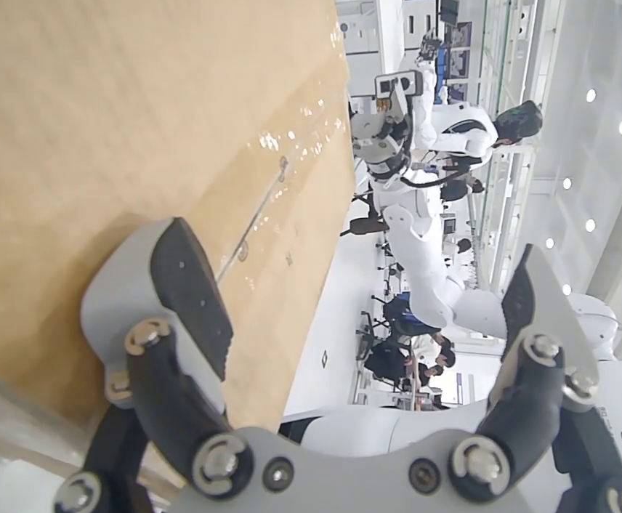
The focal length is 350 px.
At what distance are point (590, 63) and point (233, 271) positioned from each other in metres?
9.224

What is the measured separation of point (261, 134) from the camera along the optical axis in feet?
0.628

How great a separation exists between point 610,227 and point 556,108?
2846mm

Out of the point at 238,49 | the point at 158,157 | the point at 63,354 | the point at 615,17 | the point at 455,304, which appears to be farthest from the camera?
the point at 615,17

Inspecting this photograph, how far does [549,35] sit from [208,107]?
29.996ft

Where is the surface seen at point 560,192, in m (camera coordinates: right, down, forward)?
(5.790, -1.454, 7.346)

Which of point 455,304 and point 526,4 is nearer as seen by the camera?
point 455,304

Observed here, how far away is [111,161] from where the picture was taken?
10.8 centimetres

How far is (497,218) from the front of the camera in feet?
25.024

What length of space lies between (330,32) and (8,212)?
26.7 cm

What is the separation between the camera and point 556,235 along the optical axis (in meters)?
7.613

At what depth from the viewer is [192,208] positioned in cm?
14.6

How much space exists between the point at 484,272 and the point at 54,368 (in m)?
8.814

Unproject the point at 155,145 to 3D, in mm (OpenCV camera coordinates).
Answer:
(-54, -39, 124)

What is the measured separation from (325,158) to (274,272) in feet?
0.387

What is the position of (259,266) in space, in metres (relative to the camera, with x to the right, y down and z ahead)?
(-0.028, 0.005, 0.199)

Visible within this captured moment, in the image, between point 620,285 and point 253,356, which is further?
point 620,285

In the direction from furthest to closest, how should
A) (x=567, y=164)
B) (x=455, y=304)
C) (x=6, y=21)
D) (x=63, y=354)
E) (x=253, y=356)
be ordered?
(x=567, y=164)
(x=455, y=304)
(x=253, y=356)
(x=63, y=354)
(x=6, y=21)

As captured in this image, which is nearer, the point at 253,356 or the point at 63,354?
the point at 63,354

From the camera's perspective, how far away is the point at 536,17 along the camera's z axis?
6.227 metres

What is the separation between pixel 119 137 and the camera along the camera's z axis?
0.110 meters

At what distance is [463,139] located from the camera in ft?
5.661

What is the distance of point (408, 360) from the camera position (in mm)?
5032
